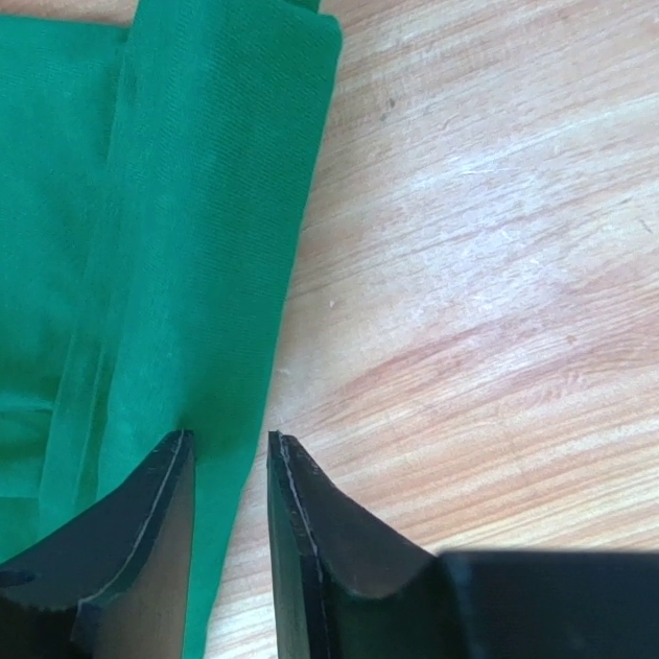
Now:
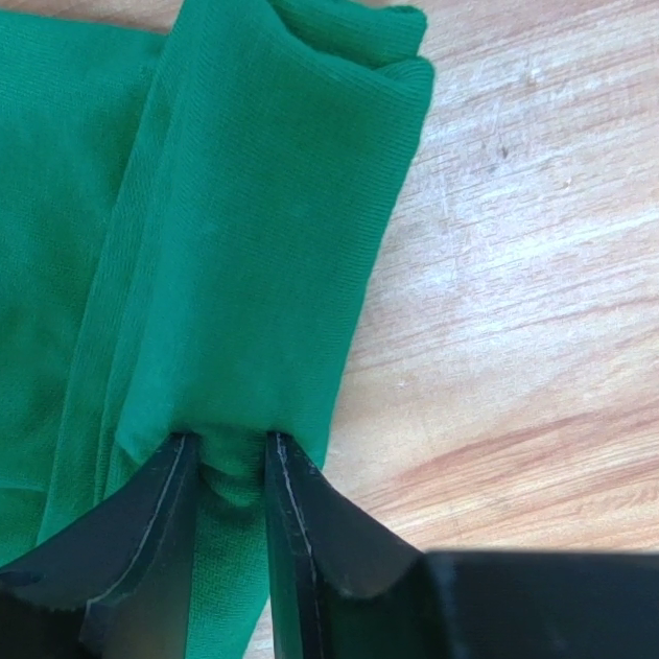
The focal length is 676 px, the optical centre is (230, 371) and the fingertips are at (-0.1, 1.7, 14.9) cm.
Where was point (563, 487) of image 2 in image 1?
[480, 391]
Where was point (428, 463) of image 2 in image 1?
[363, 376]
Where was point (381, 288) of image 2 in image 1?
[308, 223]
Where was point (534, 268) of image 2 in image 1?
[428, 198]
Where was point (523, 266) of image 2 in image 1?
[419, 197]
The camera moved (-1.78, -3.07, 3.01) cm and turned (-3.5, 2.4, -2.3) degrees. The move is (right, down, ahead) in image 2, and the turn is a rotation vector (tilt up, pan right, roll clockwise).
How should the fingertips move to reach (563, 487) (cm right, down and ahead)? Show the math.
Match in image 1: (480, 391)
Lens distortion: small
Without the rotation = (480, 391) rotated by (3.5, -2.4, 2.3) degrees = (448, 359)
Shift in y = 359 - 487 = -128 px
Pixels from centre = 359 - 371 = -12 px
Depth = (focal length · move down - pixels from centre · move ahead) / shift = (676 · (-3.07) - (-12) · 3.01) / (-128) = (-2075.32 - (-36.12)) / (-128) = -2039.2 / (-128) = 15.9 cm
Right of the camera = (x - centre x) · depth / focal length = (563 - 230) · 15.9 / 676 = 7.8 cm
Down from the camera = (y - centre y) · depth / focal length = (487 - 371) · 15.9 / 676 = 2.7 cm
Offset = (right, down, depth) - fingertips = (7.8, 2.7, 15.9) - (-0.1, 1.7, 14.9) = (7.9, 1.0, 1.0) cm
Between the fingers? no
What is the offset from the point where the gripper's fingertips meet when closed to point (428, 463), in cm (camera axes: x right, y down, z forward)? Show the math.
Match in image 1: (363, 376)
Lens distortion: small
Without the rotation = (363, 376) rotated by (3.5, -2.4, 2.3) degrees = (334, 340)
Shift in y = 340 - 463 = -123 px
Pixels from centre = 340 - 371 = -31 px
Depth = (focal length · move down - pixels from centre · move ahead) / shift = (676 · (-3.07) - (-31) · 3.01) / (-123) = (-2075.32 - (-93.31)) / (-123) = -1982.01 / (-123) = 16.1 cm
Right of the camera = (x - centre x) · depth / focal length = (428 - 230) · 16.1 / 676 = 4.7 cm
Down from the camera = (y - centre y) · depth / focal length = (463 - 371) · 16.1 / 676 = 2.2 cm
Offset = (right, down, depth) - fingertips = (4.7, 2.2, 16.1) - (-0.1, 1.7, 14.9) = (4.8, 0.5, 1.2) cm
Between the fingers? maybe
